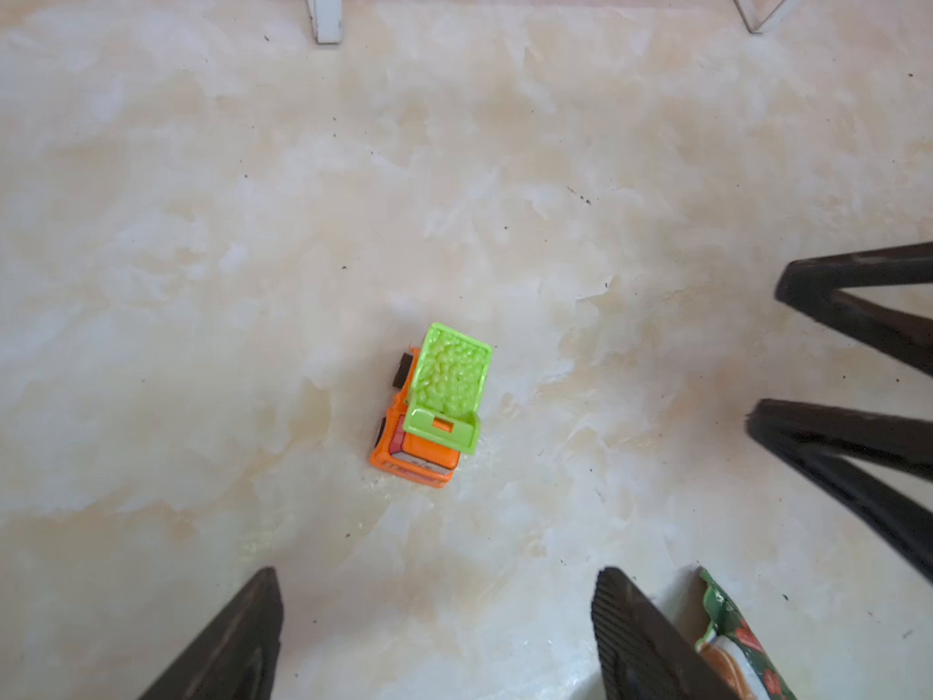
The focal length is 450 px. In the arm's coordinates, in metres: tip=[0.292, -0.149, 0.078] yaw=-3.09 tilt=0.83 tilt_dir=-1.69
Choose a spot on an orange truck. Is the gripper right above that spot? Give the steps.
Orange truck: at (417, 459)
Where the gripper would land: (398, 555)
Offset right in the picture ≈ 0.002 m
Offset up in the picture ≈ 0.029 m
Picture right, in the arm's axes = (cos(yaw), sin(yaw)) = (cos(-3.09), sin(-3.09)) = (-0.999, -0.052)
Picture up, in the arm's axes = (-sin(yaw), cos(yaw)) = (0.052, -0.999)
Move = offset right × picture right + offset up × picture up = 0.002 × (-0.999, -0.052) + 0.029 × (0.052, -0.999) = (0.000, -0.029) m
Goal = tip + move = (0.292, -0.149) + (0.000, -0.029) = (0.292, -0.178) m
Distance to move = √(0.000² + (-0.029)²) = 0.029 m
Lined up (within 0.02 m)? 0.029 ≥ 0.02, so no
